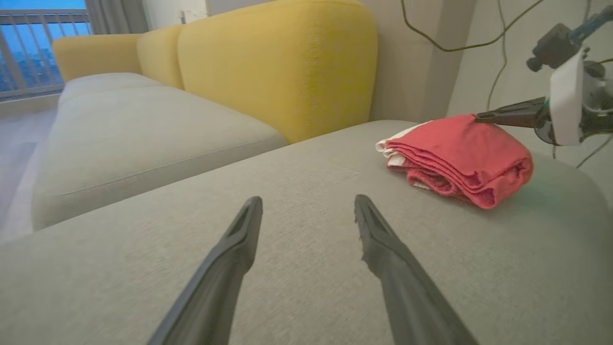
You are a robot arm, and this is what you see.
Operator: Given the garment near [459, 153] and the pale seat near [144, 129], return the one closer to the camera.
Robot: the garment
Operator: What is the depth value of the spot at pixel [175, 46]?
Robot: 125.6 centimeters
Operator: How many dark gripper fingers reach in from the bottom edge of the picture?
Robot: There are two gripper fingers at the bottom.
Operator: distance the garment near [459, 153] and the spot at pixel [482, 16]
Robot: 67.9 centimeters
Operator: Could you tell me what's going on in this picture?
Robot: A robot gripper on the right is touching a folded red and white cloth on a pale sofa with a yellow backrest, while two dark gripper fingers show in the foreground.
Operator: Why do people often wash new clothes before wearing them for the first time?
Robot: Washing removes leftover dye, dust and chemicals that could irritate the skin.
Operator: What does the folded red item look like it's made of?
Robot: Soft fabric
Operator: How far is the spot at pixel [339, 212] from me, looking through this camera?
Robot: 26.3 centimeters
